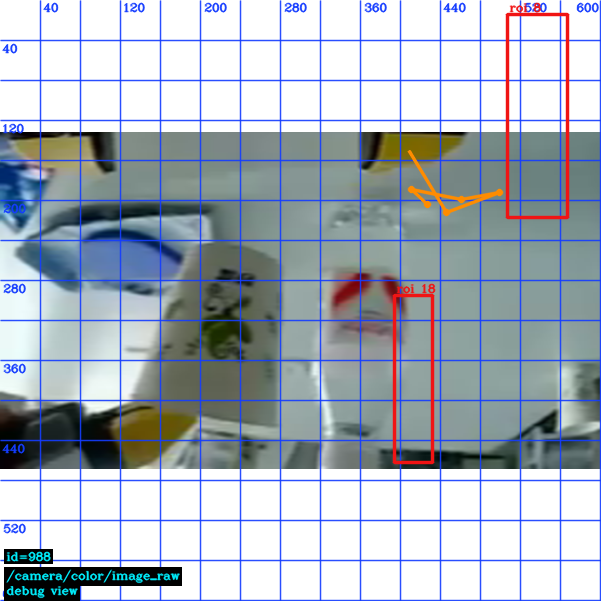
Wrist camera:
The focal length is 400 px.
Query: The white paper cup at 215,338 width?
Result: 5.9cm
